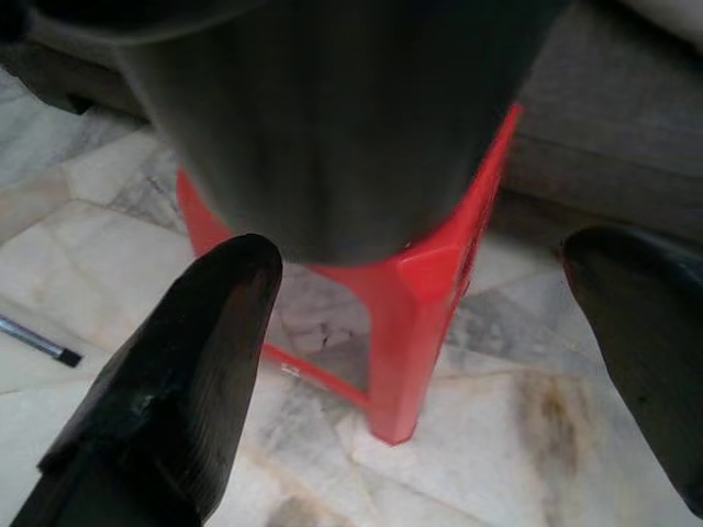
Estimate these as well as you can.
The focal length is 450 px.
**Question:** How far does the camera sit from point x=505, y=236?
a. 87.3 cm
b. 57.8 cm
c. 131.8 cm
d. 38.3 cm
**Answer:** a

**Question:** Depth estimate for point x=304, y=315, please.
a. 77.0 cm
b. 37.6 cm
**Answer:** a

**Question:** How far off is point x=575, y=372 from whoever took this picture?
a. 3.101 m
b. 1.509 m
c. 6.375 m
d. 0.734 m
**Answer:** d

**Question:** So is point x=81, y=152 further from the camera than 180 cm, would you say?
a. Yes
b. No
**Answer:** b

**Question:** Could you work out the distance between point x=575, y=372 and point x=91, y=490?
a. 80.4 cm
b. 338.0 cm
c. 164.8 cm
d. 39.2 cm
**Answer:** a

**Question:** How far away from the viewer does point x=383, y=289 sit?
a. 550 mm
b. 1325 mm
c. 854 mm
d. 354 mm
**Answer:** d

